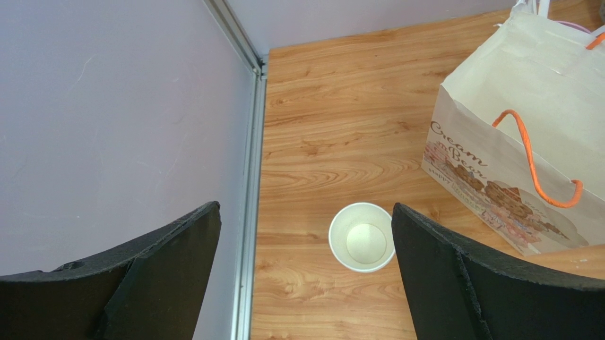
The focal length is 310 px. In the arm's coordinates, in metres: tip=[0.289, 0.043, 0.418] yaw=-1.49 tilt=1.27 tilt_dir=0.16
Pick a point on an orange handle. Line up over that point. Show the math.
Orange handle: pixel (578, 184)
Going straight down, the gripper lands at: (360, 266)
Gap right in the picture ~ 0.185 m
Gap up in the picture ~ 0.045 m
Picture right, in the arm's axes = (cos(yaw), sin(yaw)) = (cos(-1.49), sin(-1.49)) = (0.081, -0.997)
Picture up, in the arm's axes = (-sin(yaw), cos(yaw)) = (0.997, 0.081)
Move = gap right * picture right + gap up * picture up = 0.185 * (0.081, -0.997) + 0.045 * (0.997, 0.081) = (0.060, -0.181) m
Goal = tip + move = (0.289, 0.043) + (0.060, -0.181) = (0.349, -0.138) m
Length of the move = sqrt(0.060**2 + (-0.181)**2) = 0.191 m
Lined up already (within 0.02 m)? 0.191 >= 0.02, so no
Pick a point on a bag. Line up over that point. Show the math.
Bag: pixel (530, 78)
Going straight down, the gripper lands at: (360, 266)
Gap right in the picture ~ 0.219 m
Gap up in the picture ~ 0.205 m
Picture right, in the arm's axes = (cos(yaw), sin(yaw)) = (cos(-1.49), sin(-1.49)) = (0.081, -0.997)
Picture up, in the arm's axes = (-sin(yaw), cos(yaw)) = (0.997, 0.081)
Move = gap right * picture right + gap up * picture up = 0.219 * (0.081, -0.997) + 0.205 * (0.997, 0.081) = (0.222, -0.202) m
Goal = tip + move = (0.289, 0.043) + (0.222, -0.202) = (0.511, -0.159) m
Length of the move = sqrt(0.222**2 + (-0.202)**2) = 0.300 m
Lined up already (within 0.02 m)? 0.300 >= 0.02, so no
